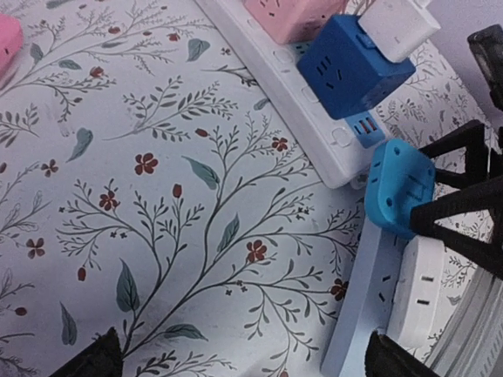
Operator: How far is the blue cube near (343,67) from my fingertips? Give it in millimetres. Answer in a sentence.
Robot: Distance is 186 millimetres.
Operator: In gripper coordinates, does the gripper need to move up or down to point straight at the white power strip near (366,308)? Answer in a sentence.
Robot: In the gripper frame, pointing straight at the white power strip near (366,308) requires the gripper to move down.
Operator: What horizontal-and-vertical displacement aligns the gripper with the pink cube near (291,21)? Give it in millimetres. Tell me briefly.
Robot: About 37 millimetres to the right and 131 millimetres up.
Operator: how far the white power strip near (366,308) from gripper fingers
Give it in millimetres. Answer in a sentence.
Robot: That's about 109 millimetres.
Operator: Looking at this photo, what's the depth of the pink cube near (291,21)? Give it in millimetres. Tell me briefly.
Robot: Looks like 201 millimetres.
